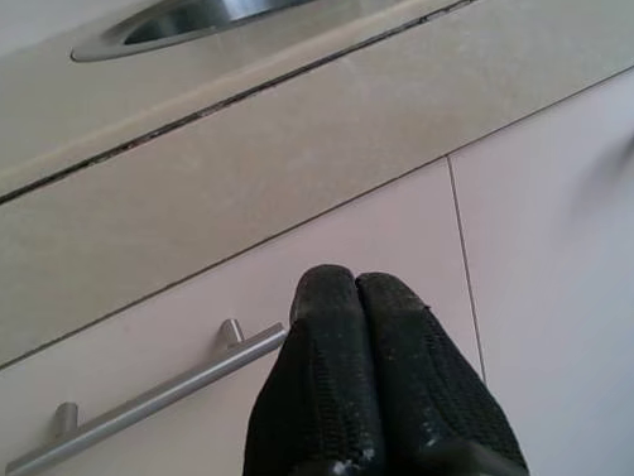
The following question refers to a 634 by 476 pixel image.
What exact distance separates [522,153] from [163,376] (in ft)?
0.780

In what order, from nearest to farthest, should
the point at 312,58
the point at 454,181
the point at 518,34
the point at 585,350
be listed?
the point at 312,58, the point at 518,34, the point at 454,181, the point at 585,350

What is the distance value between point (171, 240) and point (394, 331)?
18.1cm

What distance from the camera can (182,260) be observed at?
9.46 inches

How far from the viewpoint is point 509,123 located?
0.903 ft

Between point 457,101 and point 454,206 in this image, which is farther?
point 454,206

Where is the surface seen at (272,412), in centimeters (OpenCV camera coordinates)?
(-0.6, 2.2, 6.5)

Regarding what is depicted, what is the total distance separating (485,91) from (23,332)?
0.250m

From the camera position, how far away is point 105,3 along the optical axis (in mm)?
657

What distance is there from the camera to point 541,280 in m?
0.356

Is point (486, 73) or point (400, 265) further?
point (400, 265)

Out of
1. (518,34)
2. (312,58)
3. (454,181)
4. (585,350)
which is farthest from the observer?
(585,350)

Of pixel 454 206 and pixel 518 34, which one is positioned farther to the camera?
pixel 454 206

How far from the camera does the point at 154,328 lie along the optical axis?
25.6 centimetres

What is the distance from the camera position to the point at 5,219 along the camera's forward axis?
0.667ft

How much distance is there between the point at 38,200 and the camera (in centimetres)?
20.5

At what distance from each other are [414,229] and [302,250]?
0.069m

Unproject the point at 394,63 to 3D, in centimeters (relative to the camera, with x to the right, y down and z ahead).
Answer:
(3.6, -8.0, 23.2)

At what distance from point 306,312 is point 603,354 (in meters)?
0.437

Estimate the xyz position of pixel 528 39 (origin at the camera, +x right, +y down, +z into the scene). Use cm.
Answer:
(10.7, -10.0, 25.4)

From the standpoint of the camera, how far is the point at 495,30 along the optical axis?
24.4cm

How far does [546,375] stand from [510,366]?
0.046 meters

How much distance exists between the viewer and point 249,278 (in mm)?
263
